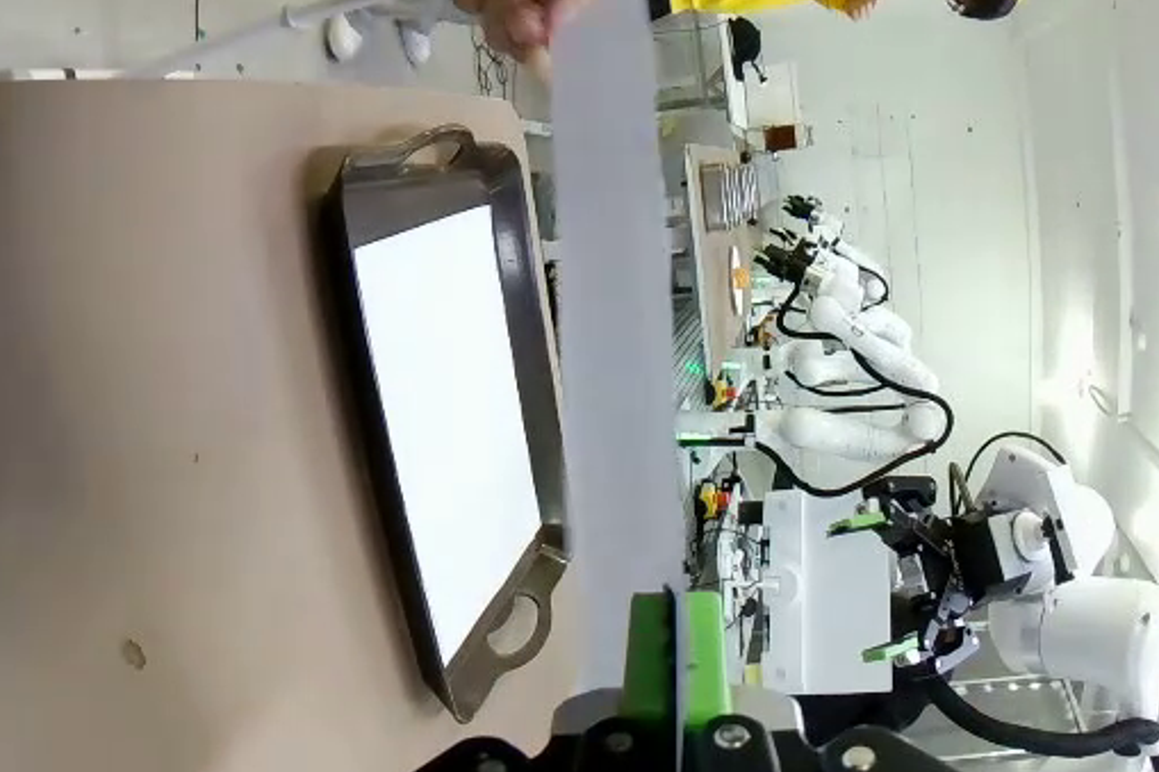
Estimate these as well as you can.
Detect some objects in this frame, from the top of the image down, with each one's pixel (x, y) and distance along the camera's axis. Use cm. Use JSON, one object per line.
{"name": "dark brown tray", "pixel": [381, 192], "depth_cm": 49.8}
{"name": "white paper sheet", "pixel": [433, 306], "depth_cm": 56.4}

